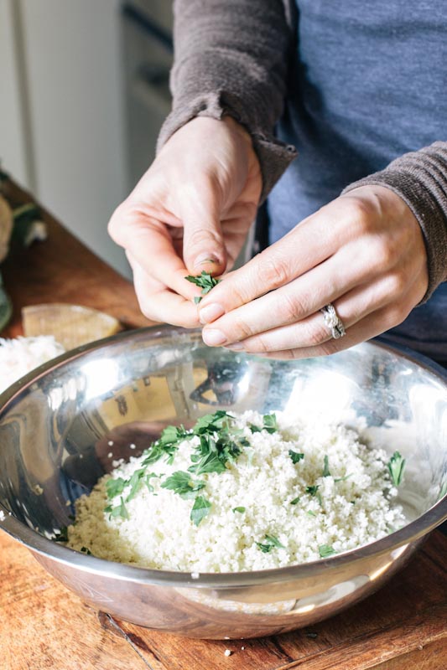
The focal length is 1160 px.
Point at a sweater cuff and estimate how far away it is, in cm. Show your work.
Position in the image: (423, 214)
Endpoints: (391, 164), (446, 280)
Size in pixels = √((446 - 391)² + (280 - 164)²) = 128 px
True size ≈ 8.0 cm
Distance from the camera = focal length · true size / size in pixels = 1160 · 8.0 / 128 = 72.5 cm
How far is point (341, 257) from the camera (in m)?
0.688
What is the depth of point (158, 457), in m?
0.775
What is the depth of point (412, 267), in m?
0.716
